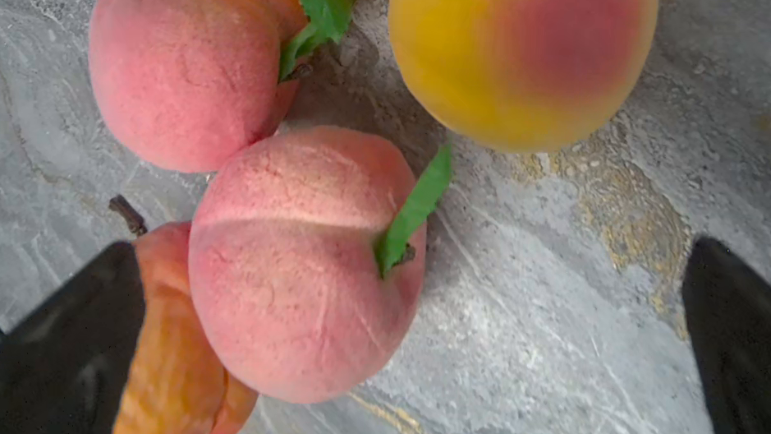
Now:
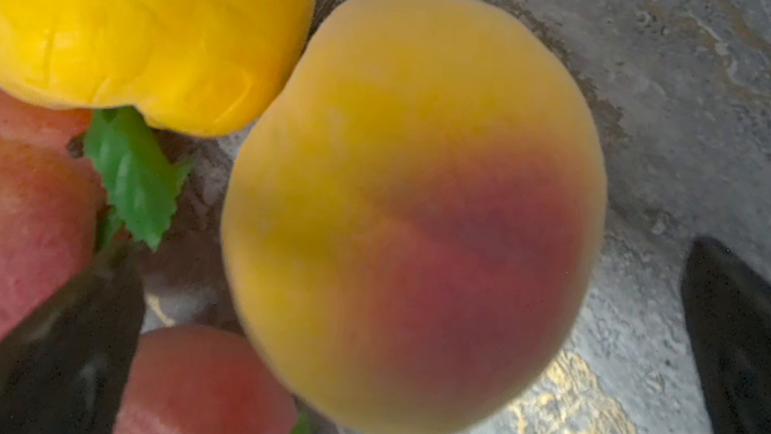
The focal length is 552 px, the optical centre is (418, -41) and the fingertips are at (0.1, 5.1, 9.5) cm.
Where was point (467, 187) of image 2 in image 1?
out of view
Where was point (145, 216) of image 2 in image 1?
[330, 22]
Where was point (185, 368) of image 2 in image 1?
[349, 136]
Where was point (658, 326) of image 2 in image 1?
[698, 141]
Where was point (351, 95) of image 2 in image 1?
out of view
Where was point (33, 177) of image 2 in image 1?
[245, 6]
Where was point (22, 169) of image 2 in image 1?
[237, 0]
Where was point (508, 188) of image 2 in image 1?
out of view
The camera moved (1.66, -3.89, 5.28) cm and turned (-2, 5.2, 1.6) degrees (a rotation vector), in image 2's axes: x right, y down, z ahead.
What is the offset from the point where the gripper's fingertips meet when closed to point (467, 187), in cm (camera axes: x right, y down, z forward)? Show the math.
In image 1: out of view, so can't triangulate
Depth ≈ 8.9 cm
Right of the camera ≈ 0.8 cm
Down from the camera ≈ 3.5 cm
Offset = (right, down, depth) − fingertips = (0.8, 3.5, 8.9) − (0.1, 5.1, 9.5) = (0.7, -1.6, -0.6) cm
Between the fingers? maybe
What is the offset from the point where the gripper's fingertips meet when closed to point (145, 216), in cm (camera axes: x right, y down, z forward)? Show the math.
In image 1: (330, 22)
Lens distortion: small
Corrected for the turn = (330, 22) rotated by (2, -5.2, -1.6) degrees = (280, 7)
Shift in y = 7 − 216 = -209 px
Pixels from centre = 7 − (-41) = 48 px
Depth = (focal length × move down − pixels from centre × move ahead) ÷ shift = (552 × (-3.89) − 48 × 5.28) ÷ (-209) = (-2147.28 − 253.44) ÷ (-209) = -2400.72 ÷ (-209) = 11.5 cm
Right of the camera ≈ -5.7 cm
Down from the camera ≈ 5.0 cm
Offset = (right, down, depth) − fingertips = (-5.7, 5.0, 11.5) − (0.1, 5.1, 9.5) = (-5.8, -0.1, 2.0) cm
Between the fingers? no
